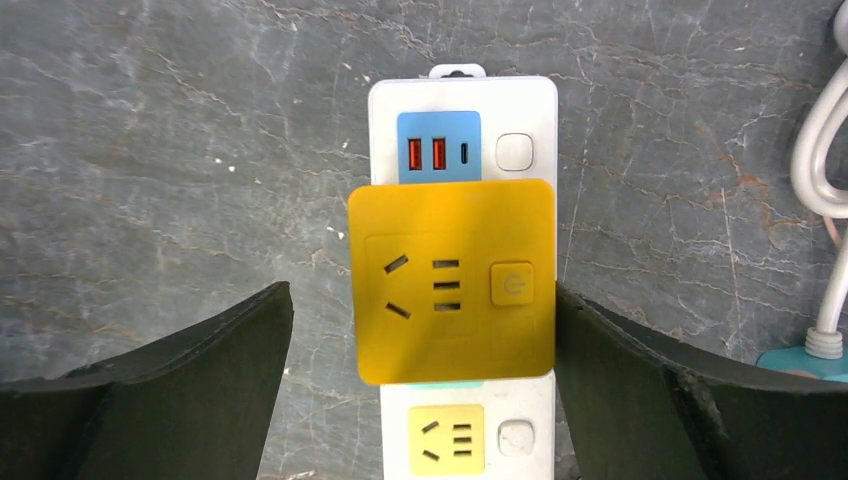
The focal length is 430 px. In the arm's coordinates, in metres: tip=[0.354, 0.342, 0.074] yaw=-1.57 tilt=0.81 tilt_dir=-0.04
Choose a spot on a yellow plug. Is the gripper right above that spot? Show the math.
Yellow plug: at (454, 250)
Where the gripper would land: (417, 289)
Offset right in the image ~ 0.010 m
Offset up in the image ~ 0.017 m
Image right, in the arm's axes = (cos(yaw), sin(yaw)) = (cos(-1.57), sin(-1.57)) = (0.001, -1.000)
Image up, in the arm's axes = (-sin(yaw), cos(yaw)) = (1.000, 0.001)
Move = offset right * image right + offset up * image up = 0.010 * (0.001, -1.000) + 0.017 * (1.000, 0.001) = (0.017, -0.010) m
New position = tip + move = (0.354, 0.342) + (0.017, -0.010) = (0.371, 0.332) m
Distance to move = sqrt(0.017**2 + (-0.010)**2) = 0.01972 m
Lined up (within 0.02 m)? 0.01972 < 0.02, so yes
